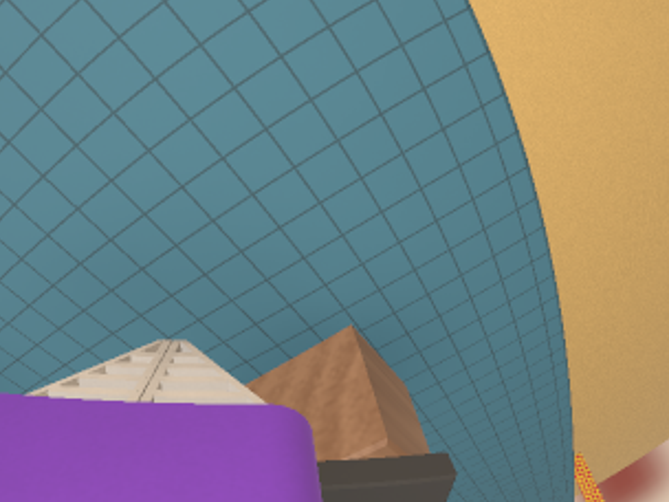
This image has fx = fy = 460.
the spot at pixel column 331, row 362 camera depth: 5 inches
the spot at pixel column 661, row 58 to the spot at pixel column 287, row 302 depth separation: 38 inches
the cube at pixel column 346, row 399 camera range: 4 inches
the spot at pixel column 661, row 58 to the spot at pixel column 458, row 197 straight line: 59 inches
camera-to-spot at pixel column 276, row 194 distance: 4 inches
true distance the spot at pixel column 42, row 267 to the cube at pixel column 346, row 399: 3 inches
